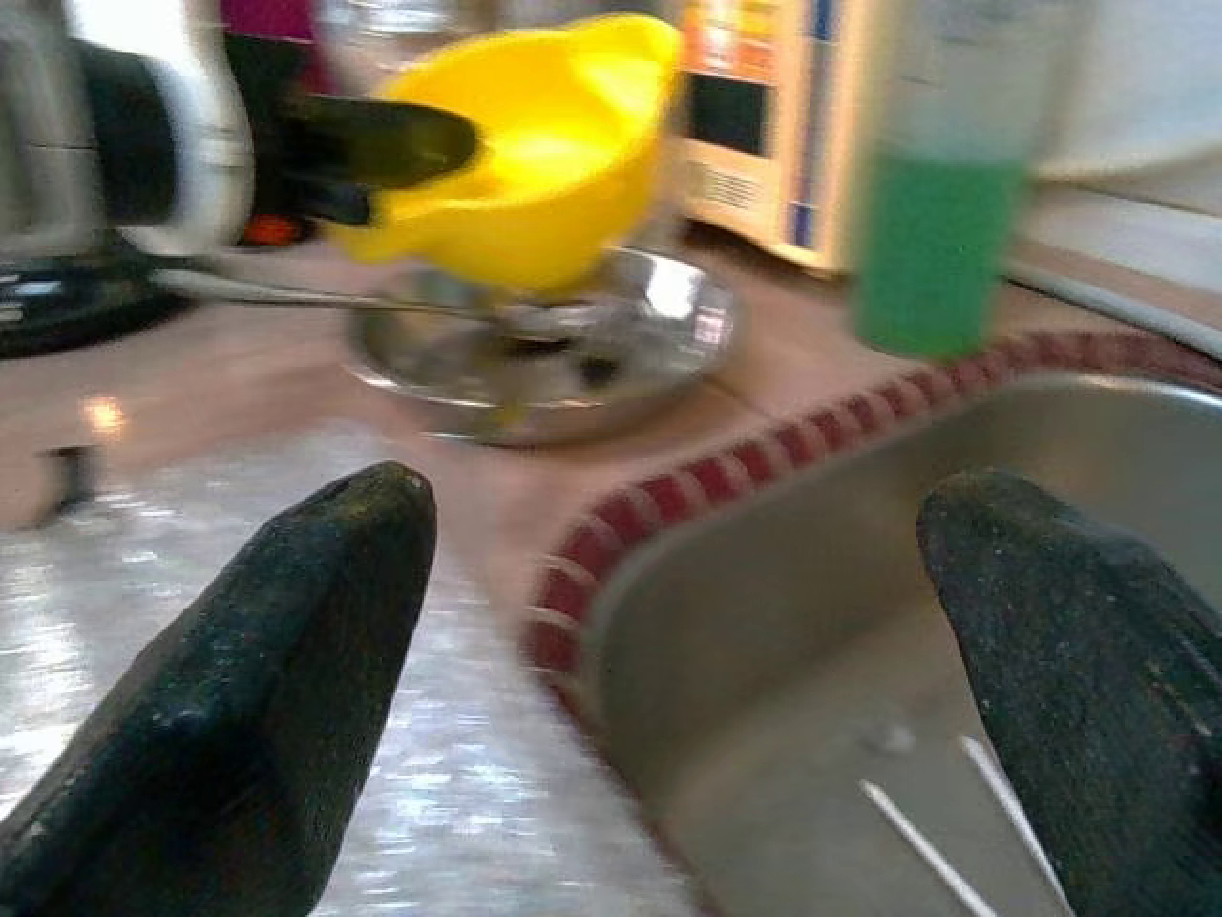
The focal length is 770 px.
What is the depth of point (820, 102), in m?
0.32
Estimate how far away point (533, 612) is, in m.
0.21
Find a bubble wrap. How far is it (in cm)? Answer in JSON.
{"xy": [489, 816], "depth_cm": 13.5}
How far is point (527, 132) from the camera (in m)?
0.30
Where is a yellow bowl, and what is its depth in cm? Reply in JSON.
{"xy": [566, 104], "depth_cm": 30.0}
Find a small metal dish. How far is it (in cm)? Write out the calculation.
Position in the image: (587, 373)
Edges: (397, 393), (740, 311)
Size in the image = sqrt((740 - 397)^2 + (393 - 311)^2) = 353 px
Physical size ≈ 13.0 cm
Distance from the camera = focal length * physical size / size in the image = 770 * 13.0 / 353 = 28.4 cm
